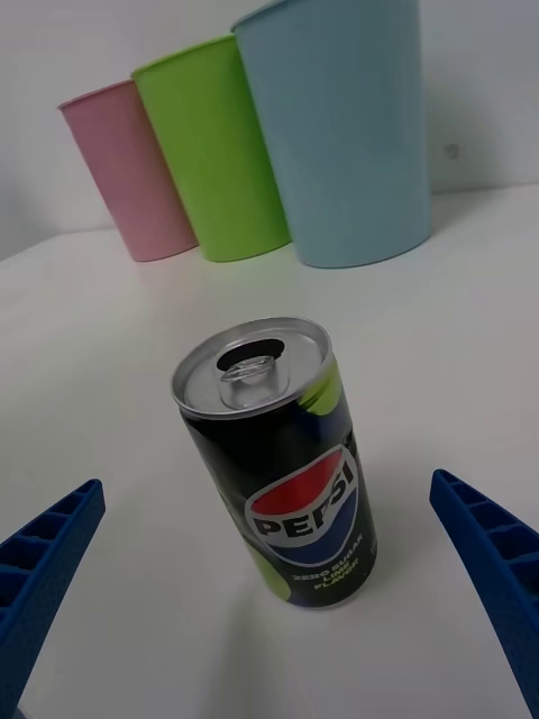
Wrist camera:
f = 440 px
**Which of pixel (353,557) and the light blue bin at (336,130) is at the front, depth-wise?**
pixel (353,557)

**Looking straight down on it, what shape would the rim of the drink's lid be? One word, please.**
Circular

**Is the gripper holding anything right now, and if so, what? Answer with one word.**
Nothing

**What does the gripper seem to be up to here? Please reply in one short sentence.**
It seems to be reaching for a soda can, probably to pick it up.

